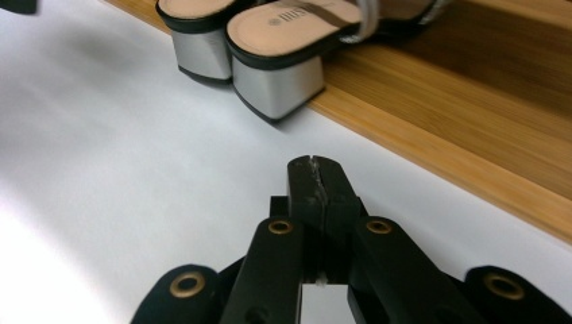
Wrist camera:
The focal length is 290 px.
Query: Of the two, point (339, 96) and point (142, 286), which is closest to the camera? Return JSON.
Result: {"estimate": "point (142, 286)"}
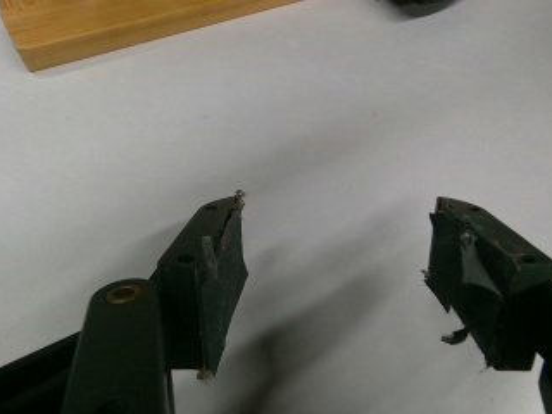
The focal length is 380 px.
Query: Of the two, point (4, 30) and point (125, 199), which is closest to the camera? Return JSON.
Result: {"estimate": "point (125, 199)"}
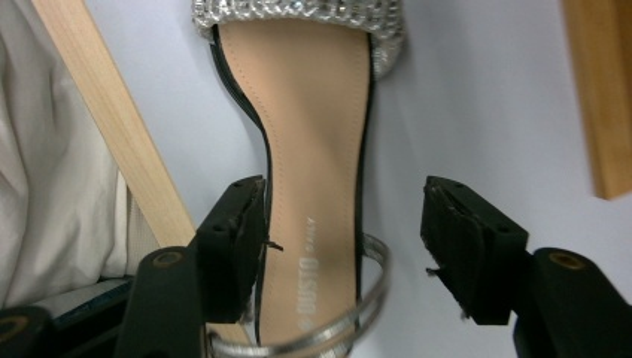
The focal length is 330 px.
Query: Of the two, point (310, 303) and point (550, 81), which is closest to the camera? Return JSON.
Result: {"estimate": "point (310, 303)"}
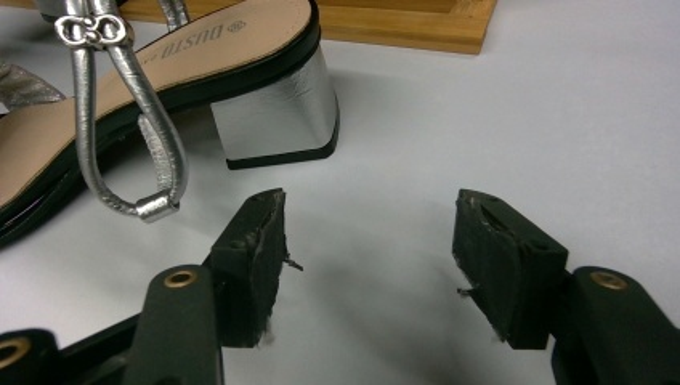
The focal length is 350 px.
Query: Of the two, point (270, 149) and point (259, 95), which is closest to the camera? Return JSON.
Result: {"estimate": "point (259, 95)"}
